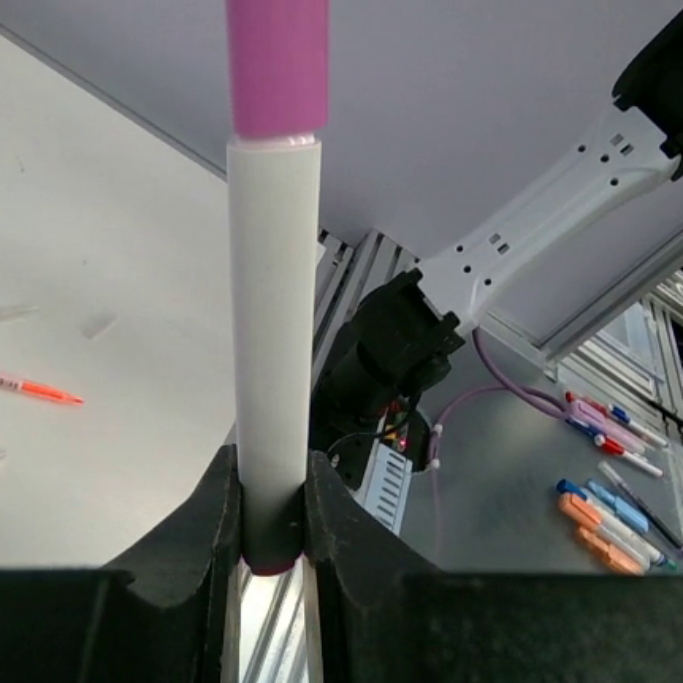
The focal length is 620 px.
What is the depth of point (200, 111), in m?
0.784
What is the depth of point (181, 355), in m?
0.545
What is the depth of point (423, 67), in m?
0.675
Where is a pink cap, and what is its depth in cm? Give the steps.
Position in the image: (276, 35)
Opposite edges: (230, 69), (327, 69)
Span in the image = 327 − 230 = 97 px
Physical span ≈ 1.1 cm
Depth = focal length × physical span / span in the image = 620 × 1.1 / 97 = 7.0 cm
